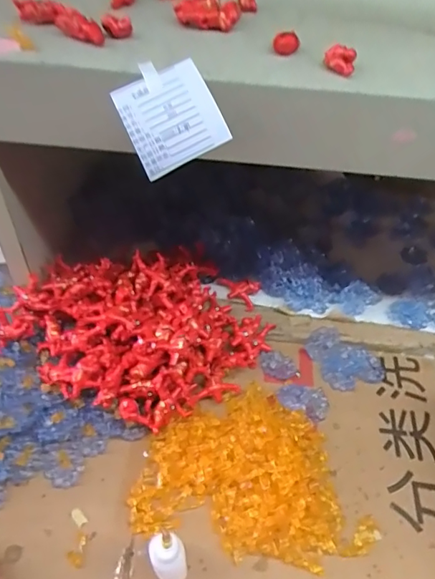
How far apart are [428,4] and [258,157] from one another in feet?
0.735

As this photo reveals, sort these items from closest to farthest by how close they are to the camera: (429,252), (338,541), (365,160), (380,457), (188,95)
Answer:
(188,95) < (365,160) < (338,541) < (380,457) < (429,252)

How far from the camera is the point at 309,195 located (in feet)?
2.126

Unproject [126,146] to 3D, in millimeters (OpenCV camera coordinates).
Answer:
(-64, -101, 342)

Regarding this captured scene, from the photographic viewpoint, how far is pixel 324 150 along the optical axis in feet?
1.112

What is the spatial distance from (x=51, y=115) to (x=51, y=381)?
233 millimetres

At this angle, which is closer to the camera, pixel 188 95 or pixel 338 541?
pixel 188 95

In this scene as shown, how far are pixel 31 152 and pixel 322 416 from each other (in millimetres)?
401

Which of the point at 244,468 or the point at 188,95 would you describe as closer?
the point at 188,95

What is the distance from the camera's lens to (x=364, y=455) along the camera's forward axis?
1.447 ft

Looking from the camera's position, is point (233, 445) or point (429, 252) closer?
point (233, 445)

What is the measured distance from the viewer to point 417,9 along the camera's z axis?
1.335 ft

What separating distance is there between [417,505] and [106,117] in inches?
15.66

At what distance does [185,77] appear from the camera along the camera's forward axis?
30.3 centimetres

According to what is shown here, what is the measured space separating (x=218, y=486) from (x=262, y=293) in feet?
0.697

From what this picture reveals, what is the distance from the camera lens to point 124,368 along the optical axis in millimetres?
435

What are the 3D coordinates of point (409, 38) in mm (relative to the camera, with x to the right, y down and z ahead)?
(150, -196, 376)

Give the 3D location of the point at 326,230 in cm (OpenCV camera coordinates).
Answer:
(13.6, -7.4, 60.2)

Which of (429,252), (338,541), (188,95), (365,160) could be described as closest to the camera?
(188,95)

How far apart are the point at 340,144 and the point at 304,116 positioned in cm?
3.5

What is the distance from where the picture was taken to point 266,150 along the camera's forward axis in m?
0.339

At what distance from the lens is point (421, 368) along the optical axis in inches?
19.90

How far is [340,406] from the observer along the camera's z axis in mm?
471
